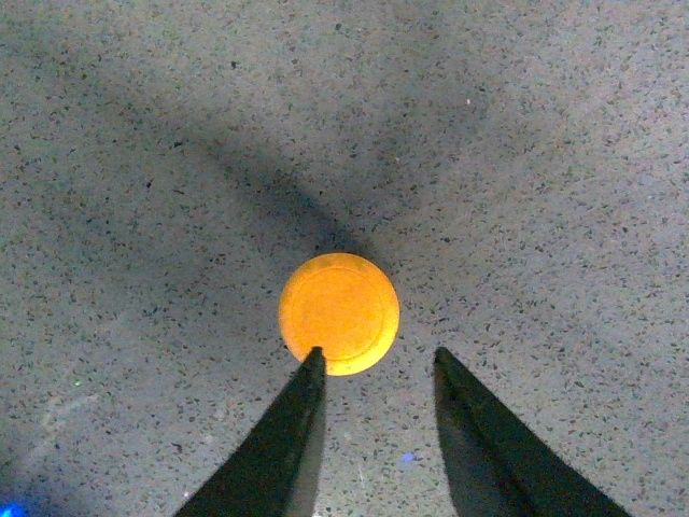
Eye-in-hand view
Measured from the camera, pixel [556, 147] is 8 inches away.
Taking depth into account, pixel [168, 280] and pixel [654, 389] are 9 inches apart.
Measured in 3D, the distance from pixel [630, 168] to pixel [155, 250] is 9 inches.
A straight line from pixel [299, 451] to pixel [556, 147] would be 8 inches long.
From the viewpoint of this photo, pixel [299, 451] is 3 inches away.
